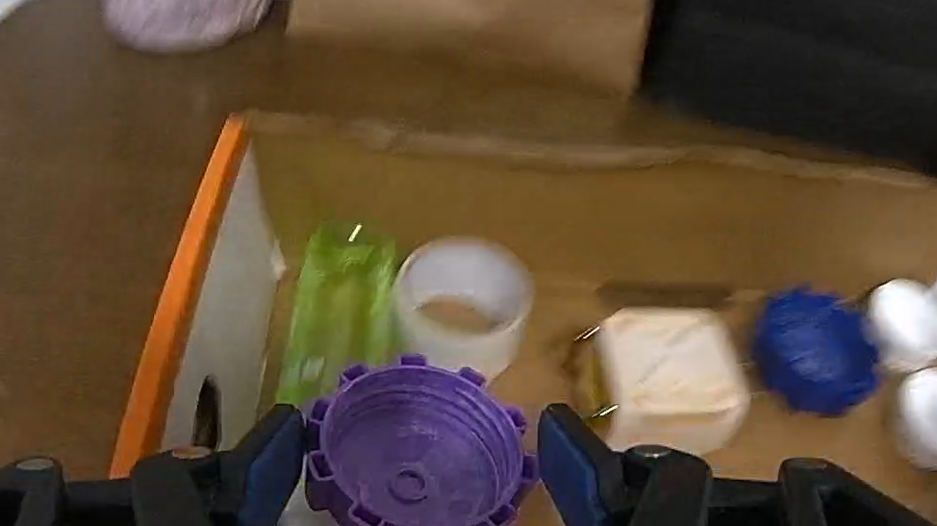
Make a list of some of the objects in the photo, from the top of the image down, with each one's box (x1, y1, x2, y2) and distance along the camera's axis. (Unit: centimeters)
- white tape roll: [393, 238, 534, 380]; 24.4 cm
- blue plastic gear: [752, 286, 878, 416]; 23.4 cm
- white block: [595, 308, 750, 454]; 20.6 cm

